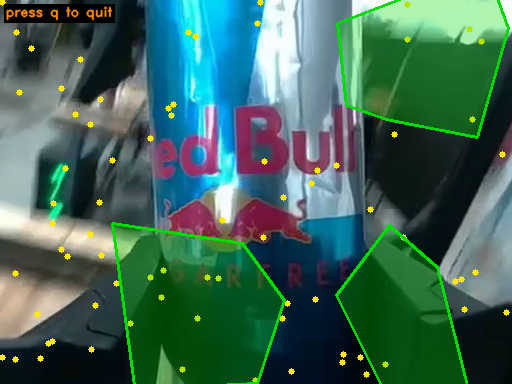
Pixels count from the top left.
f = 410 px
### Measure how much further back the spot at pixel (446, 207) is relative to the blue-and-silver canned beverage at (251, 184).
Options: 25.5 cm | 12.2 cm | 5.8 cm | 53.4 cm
53.4 cm

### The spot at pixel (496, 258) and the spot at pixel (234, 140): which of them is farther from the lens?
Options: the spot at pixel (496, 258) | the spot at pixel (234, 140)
the spot at pixel (496, 258)

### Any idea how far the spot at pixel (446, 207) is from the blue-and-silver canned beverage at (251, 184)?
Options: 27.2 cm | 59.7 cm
59.7 cm

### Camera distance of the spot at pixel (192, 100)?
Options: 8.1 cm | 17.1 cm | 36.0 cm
8.1 cm

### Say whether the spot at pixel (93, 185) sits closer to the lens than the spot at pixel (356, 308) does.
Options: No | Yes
No

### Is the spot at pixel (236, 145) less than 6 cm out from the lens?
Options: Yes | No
No

